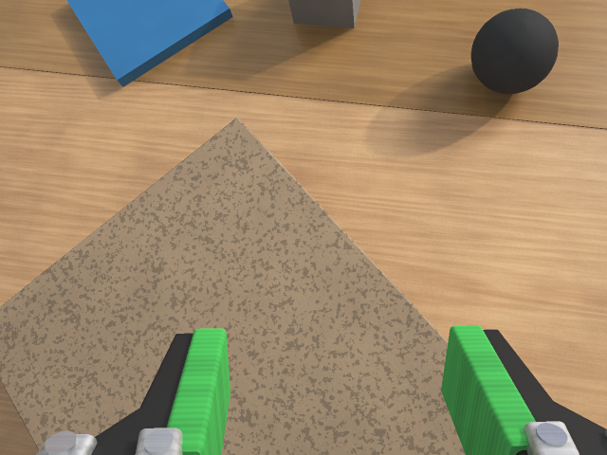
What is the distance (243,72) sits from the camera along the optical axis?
294 millimetres

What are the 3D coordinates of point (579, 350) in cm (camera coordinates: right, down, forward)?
(12.1, 5.4, 22.4)

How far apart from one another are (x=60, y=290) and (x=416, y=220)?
16.9 cm

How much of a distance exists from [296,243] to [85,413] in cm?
11.0

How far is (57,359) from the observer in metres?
0.215

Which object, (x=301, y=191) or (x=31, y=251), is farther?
(x=31, y=251)

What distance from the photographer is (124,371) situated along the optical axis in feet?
0.688

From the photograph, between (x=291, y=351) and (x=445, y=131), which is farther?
(x=445, y=131)

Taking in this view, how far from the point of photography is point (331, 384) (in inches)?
7.74

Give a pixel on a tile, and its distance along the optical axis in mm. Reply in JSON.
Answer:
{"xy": [146, 29], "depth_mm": 305}

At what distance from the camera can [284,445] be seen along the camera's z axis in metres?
0.192

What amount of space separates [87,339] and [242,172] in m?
0.097

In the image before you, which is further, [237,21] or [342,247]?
[237,21]

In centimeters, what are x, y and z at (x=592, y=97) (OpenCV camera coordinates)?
(14.7, -6.6, 25.9)

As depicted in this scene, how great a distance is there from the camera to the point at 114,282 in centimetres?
22.3

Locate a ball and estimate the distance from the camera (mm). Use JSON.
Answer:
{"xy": [514, 50], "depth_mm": 233}

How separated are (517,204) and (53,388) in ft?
0.737

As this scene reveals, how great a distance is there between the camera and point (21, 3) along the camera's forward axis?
337 millimetres

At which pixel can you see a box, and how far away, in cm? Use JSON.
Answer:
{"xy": [248, 279], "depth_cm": 21.5}

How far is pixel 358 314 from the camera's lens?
0.203m
